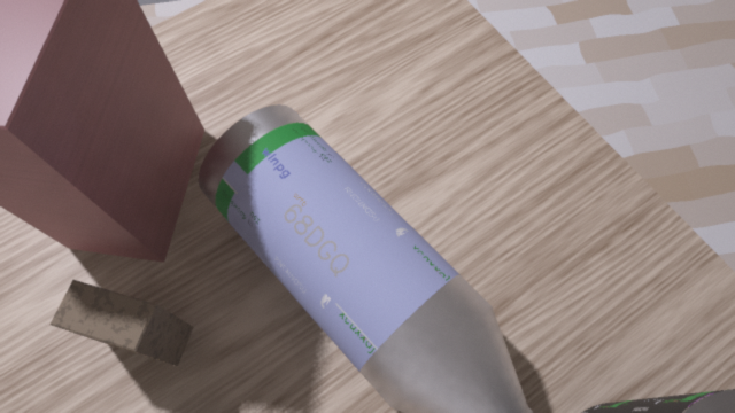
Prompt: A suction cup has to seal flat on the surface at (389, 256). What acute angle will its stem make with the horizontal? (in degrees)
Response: 77°

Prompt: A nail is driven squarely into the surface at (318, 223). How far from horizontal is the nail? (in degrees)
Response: 80°

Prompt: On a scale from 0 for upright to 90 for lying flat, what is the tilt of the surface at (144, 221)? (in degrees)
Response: 0°

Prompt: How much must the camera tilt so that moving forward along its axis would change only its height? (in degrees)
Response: 23°

